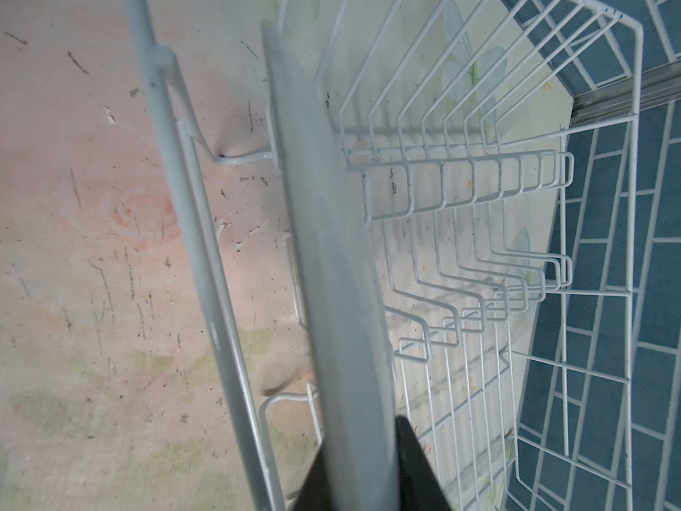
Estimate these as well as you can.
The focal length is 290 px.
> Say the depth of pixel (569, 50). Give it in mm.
367
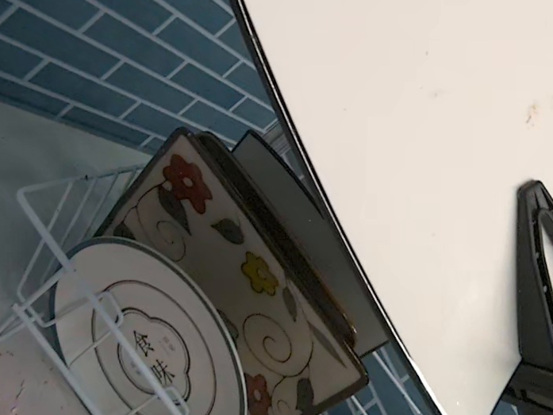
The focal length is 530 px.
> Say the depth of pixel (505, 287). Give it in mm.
222
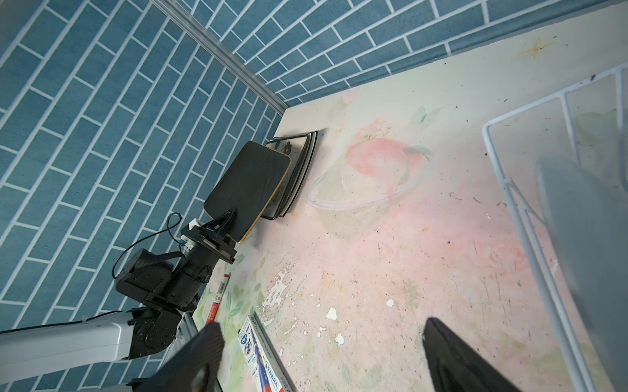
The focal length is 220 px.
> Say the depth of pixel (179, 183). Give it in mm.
655
